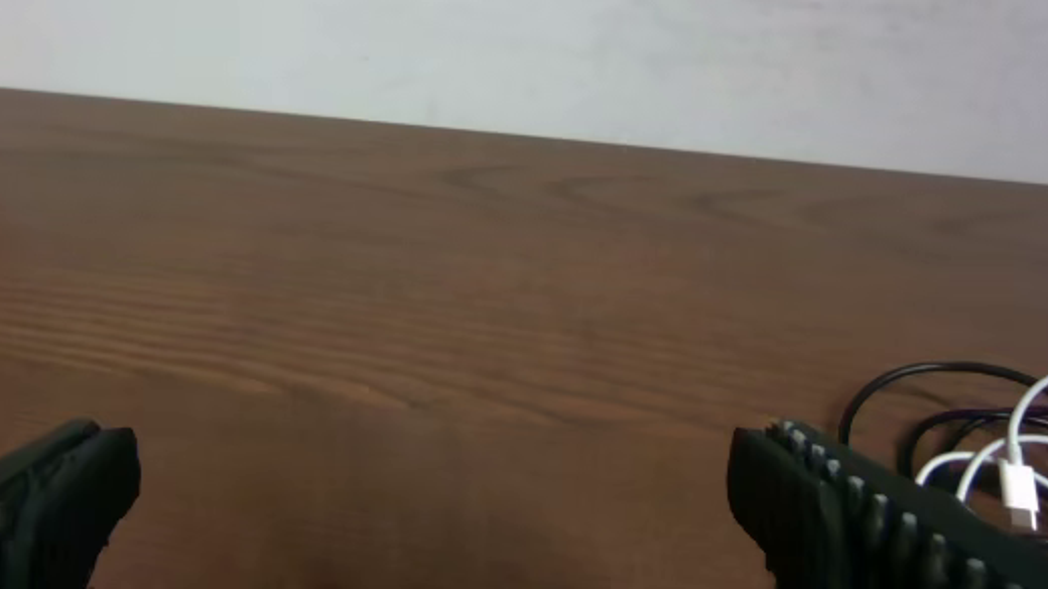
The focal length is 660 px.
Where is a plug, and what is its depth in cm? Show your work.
Location: (1012, 470)
Edge pixels: (1015, 464), (1024, 526)
Apparent size = sqrt((1024 - 1015)^2 + (526 - 464)^2) = 63 px
True size: about 2.5 cm
Depth = focal length * true size / apparent size = 660 * 2.5 / 63 = 26.2 cm
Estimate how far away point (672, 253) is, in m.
0.46
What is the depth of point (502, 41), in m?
0.58
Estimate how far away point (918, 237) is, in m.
0.50
